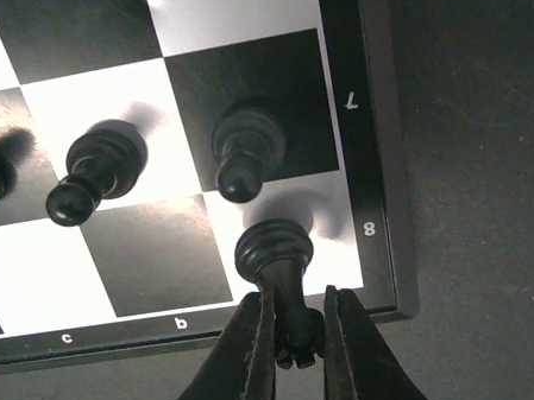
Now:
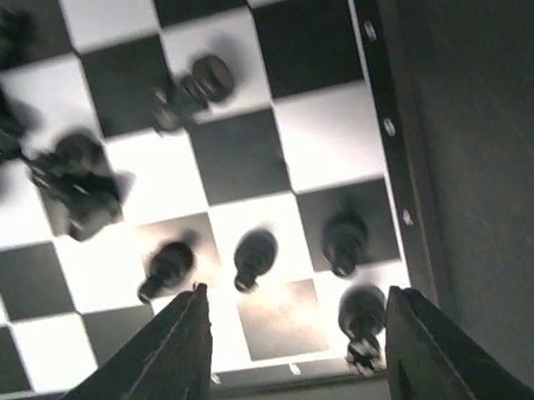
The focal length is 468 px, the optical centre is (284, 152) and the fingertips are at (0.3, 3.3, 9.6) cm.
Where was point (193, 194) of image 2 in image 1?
out of view
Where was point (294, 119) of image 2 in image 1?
out of view
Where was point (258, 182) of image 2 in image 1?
[103, 39]
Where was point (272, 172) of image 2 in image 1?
[126, 21]
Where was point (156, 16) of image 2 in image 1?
out of view
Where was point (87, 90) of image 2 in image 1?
out of view
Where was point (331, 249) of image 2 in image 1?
[225, 151]
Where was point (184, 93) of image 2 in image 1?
out of view
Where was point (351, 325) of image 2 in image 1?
[259, 269]
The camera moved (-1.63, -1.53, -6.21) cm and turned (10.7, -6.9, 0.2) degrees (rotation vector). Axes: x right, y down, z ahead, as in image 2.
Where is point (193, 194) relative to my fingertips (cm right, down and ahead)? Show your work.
In image 1: out of view, so can't triangulate
Estimated depth: about 16.6 cm
Right of the camera = (x - centre x) * depth / focal length = (193 - 284) * 16.6 / 468 = -3.2 cm
Down from the camera = (y - centre y) * depth / focal length = (194 - 152) * 16.6 / 468 = 1.5 cm
Offset = (right, down, depth) - fingertips = (-3.2, 1.5, 16.6) - (0.3, 3.3, 9.6) = (-3.5, -1.8, 7.0) cm
Is that point where the fingertips would close? no
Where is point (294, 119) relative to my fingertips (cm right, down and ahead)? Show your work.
In image 1: out of view, so can't triangulate
Estimated depth: about 15.7 cm
Right of the camera = (x - centre x) * depth / focal length = (294 - 284) * 15.7 / 468 = 0.3 cm
Down from the camera = (y - centre y) * depth / focal length = (119 - 152) * 15.7 / 468 = -1.1 cm
Offset = (right, down, depth) - fingertips = (0.3, -1.1, 15.7) - (0.3, 3.3, 9.6) = (0.0, -4.4, 6.1) cm
Is that point where the fingertips would close? no
